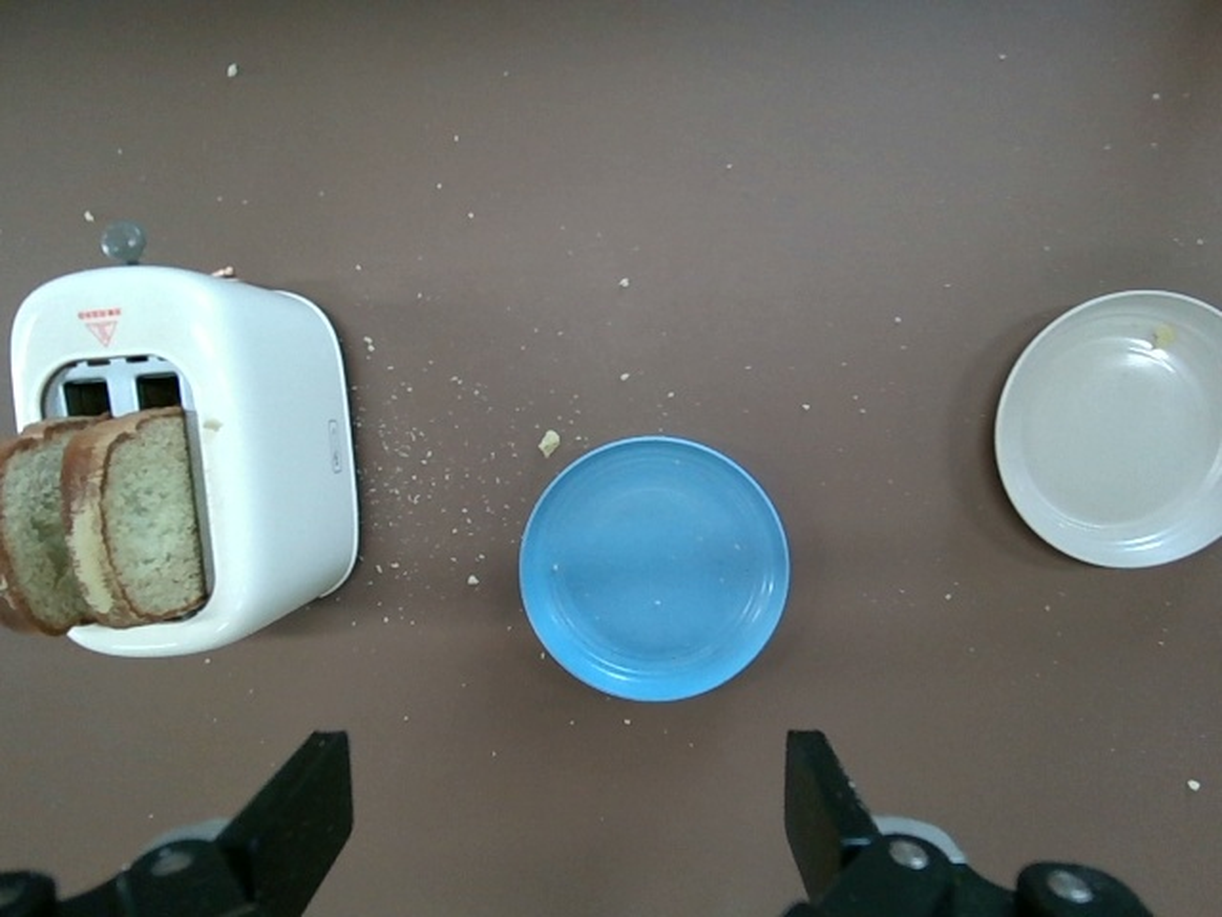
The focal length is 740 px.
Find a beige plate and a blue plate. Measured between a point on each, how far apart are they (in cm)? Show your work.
Beige plate: at (1114, 430), depth ≈ 53.4 cm
Blue plate: at (657, 564), depth ≈ 56.0 cm
Difference across the image ≈ 34.6 cm
Depth difference = 56.0 - 53.4 = 2.6 cm
Total distance = √(difference across the image² + depth difference²) = √(34.6² + 2.6²) = 34.7 cm
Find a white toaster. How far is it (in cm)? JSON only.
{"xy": [258, 442], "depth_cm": 42.2}
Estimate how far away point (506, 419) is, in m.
0.56
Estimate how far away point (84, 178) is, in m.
0.55
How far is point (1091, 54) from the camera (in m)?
0.52
